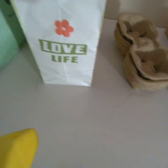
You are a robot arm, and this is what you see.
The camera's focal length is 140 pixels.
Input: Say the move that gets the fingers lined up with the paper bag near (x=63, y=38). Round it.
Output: 6 centimetres left, 4 centimetres up
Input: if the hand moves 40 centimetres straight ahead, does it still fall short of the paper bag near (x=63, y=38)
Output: No
